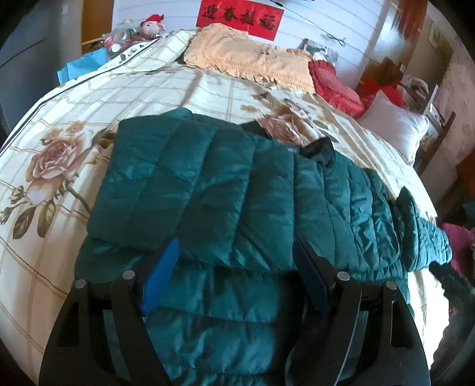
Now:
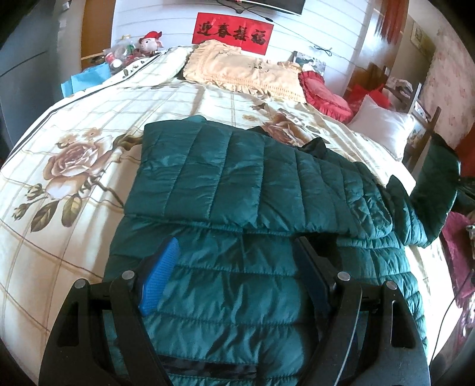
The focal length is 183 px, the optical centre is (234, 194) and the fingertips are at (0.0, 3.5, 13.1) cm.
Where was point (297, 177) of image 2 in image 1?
[291, 196]
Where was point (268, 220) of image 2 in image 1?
[244, 258]
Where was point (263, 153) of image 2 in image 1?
[251, 161]
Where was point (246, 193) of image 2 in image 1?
[220, 220]
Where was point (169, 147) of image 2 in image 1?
[136, 153]
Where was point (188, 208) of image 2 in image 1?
[148, 238]
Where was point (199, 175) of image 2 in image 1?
[165, 193]
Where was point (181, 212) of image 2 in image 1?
[140, 242]
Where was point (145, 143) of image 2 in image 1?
[115, 146]
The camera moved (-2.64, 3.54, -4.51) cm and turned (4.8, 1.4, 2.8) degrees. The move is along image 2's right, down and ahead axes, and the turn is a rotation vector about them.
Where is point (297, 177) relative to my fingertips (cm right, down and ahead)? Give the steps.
In image 1: (291, 196)
Lens distortion: small
With the camera's turn undone = (291, 196) rotated by (-4.8, -1.4, -2.8) degrees = (287, 209)
Parallax in y = 209 − 177 = 32 px
Pixels from centre = 209 − 194 = 15 px
Depth = (focal length × move down − pixels from centre × move ahead) / parallax = (183 × 3.54 − 15 × (-4.51)) / 32 = (647.82 − (-67.65)) / 32 = 715.47 / 32 = 22.4 cm
Right of the camera ≈ 8.1 cm
Down from the camera ≈ -2.2 cm
From the fingertips = (right, down, depth) − fingertips = (8.1, -2.2, 22.4) − (0.0, 3.5, 13.1) = (8.1, -5.7, 9.3) cm
Between the fingers? no
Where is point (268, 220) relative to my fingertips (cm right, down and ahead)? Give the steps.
In image 1: (244, 258)
Lens distortion: small
With the camera's turn undone = (244, 258) rotated by (-4.8, -1.4, -2.8) degrees = (243, 275)
Parallax in y = 275 − 220 = 55 px
Pixels from centre = 275 − 194 = 81 px
Depth = (focal length × move down − pixels from centre × move ahead) / parallax = (183 × 3.54 − 81 × (-4.51)) / 55 = (647.82 − (-365.31)) / 55 = 1013.13 / 55 = 18.4 cm
Right of the camera = (x − centre x) × depth / focal length = (268 − 234) × 18.4 / 183 = 3.4 cm
Down from the camera = (y − centre y) × depth / focal length = (220 − 194) × 18.4 / 183 = 2.6 cm
From the fingertips = (right, down, depth) − fingertips = (3.4, 2.6, 18.4) − (0.0, 3.5, 13.1) = (3.4, -0.9, 5.3) cm
Between the fingers? no
